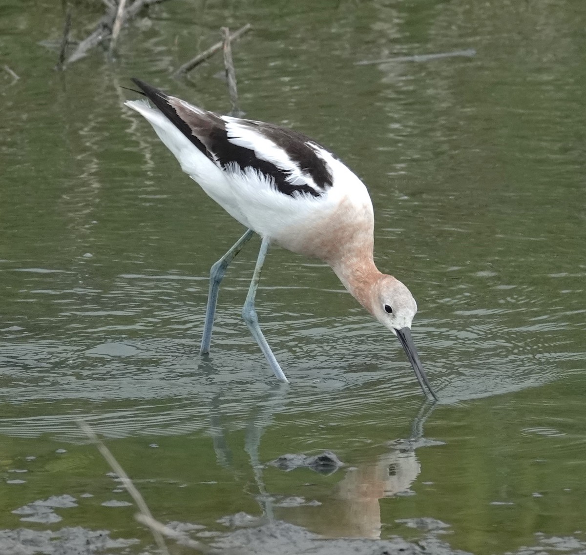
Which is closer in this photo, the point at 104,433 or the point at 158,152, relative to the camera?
the point at 104,433

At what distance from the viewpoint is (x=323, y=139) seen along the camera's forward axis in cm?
1108

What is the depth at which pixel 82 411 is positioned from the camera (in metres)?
5.90

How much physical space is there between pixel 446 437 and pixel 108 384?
194cm

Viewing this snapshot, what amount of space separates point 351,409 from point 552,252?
297 centimetres

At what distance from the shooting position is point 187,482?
4938 millimetres

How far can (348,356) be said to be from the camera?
6.73 metres

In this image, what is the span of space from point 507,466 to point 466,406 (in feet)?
2.98

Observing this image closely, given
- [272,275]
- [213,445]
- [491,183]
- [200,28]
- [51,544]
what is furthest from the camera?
[200,28]

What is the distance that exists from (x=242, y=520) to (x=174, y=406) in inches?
64.6

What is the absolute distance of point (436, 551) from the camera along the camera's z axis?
4.16m

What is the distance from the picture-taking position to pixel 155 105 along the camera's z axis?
718 centimetres

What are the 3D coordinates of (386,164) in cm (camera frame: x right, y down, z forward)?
(85, -102, 1041)

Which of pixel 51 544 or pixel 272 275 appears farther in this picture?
pixel 272 275

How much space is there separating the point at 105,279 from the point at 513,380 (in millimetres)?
3055

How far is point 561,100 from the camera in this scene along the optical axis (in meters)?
12.2

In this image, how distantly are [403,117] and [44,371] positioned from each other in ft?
21.1

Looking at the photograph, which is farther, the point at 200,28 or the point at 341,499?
the point at 200,28

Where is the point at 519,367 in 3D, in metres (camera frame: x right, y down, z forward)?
(1.29, 0.51, 6.50)

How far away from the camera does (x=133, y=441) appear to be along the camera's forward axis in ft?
18.0

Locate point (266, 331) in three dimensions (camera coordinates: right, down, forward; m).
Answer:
(-0.17, 0.34, 7.21)

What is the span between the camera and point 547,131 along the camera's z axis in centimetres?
1118

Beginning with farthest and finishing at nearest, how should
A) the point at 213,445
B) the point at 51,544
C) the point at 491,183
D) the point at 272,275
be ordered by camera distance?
the point at 491,183, the point at 272,275, the point at 213,445, the point at 51,544
